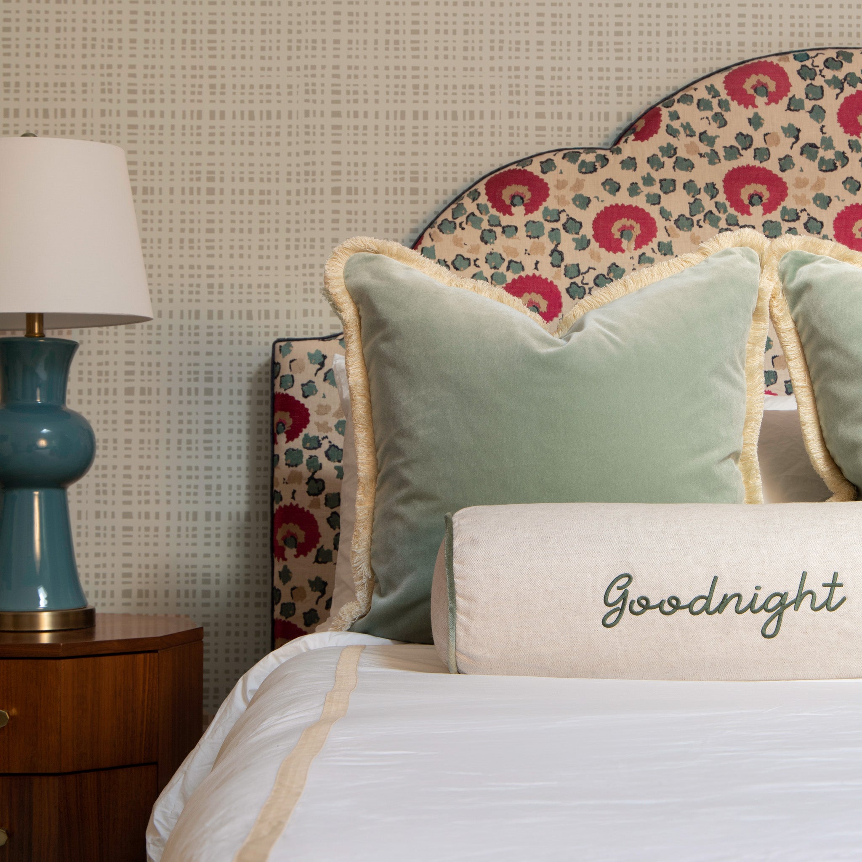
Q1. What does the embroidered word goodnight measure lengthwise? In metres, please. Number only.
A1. 0.30

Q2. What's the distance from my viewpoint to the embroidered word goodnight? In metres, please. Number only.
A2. 1.66

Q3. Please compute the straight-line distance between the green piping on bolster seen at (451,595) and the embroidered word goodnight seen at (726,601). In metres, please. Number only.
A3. 0.34

